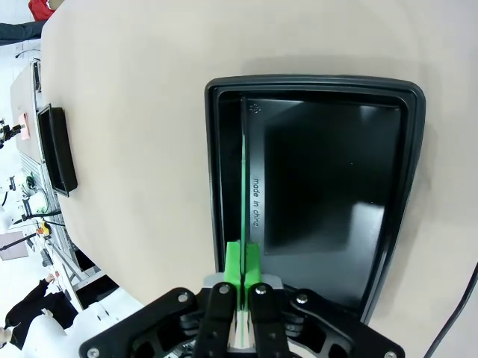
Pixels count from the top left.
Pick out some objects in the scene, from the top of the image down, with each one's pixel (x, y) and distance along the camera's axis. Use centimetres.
- black plastic tray: [57, 153]; 42.1 cm
- black plastic tray: [332, 160]; 17.1 cm

